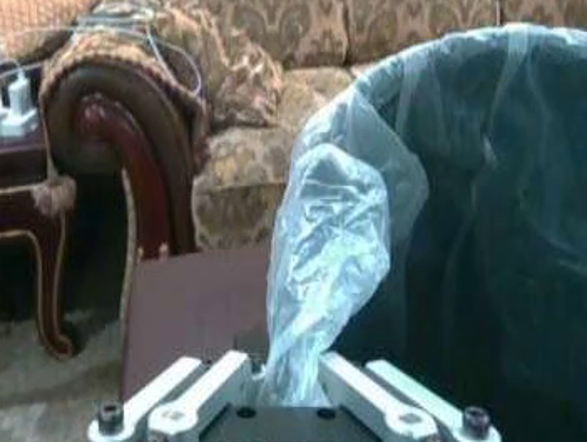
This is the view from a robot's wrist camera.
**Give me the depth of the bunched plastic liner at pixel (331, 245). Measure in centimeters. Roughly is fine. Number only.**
20

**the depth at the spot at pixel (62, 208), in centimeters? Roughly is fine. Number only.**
123

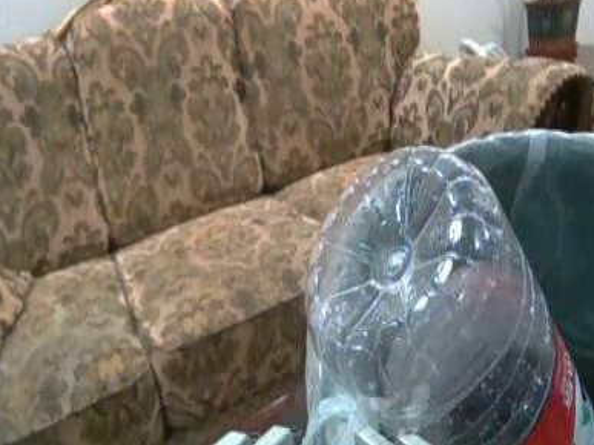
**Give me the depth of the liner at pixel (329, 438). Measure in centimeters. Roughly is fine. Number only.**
17

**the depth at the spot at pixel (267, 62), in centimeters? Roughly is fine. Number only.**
174

